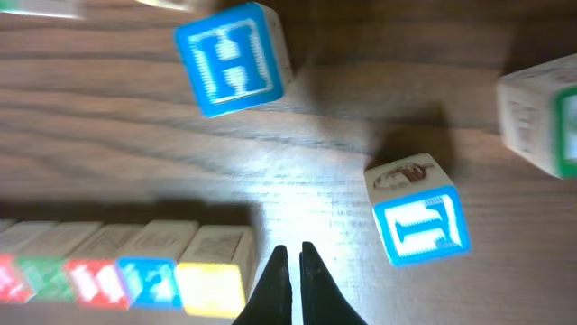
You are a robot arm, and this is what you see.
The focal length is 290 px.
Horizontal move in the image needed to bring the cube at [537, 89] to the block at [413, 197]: left.
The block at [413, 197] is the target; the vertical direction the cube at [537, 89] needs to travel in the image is down.
